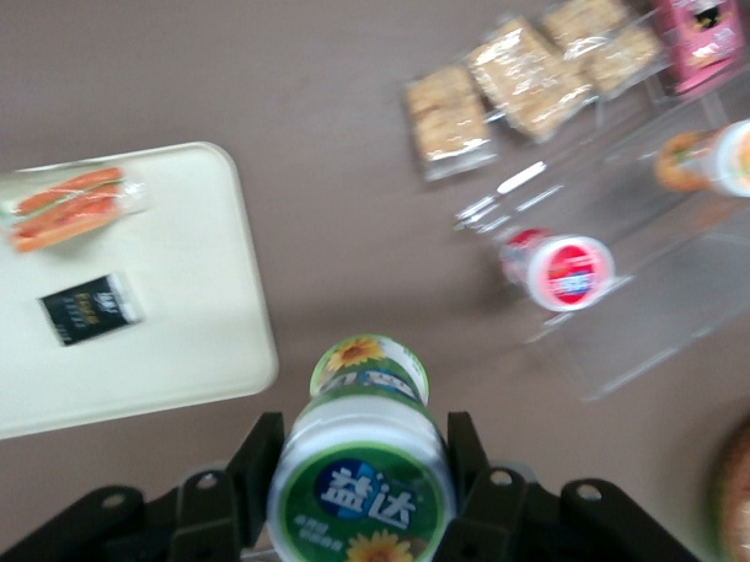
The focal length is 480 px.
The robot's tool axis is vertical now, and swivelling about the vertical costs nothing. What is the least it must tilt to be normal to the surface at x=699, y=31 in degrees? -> 6 deg
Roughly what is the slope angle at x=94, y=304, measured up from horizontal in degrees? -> 4 deg
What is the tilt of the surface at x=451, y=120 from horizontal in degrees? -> 25 deg
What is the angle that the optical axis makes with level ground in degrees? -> 79 deg
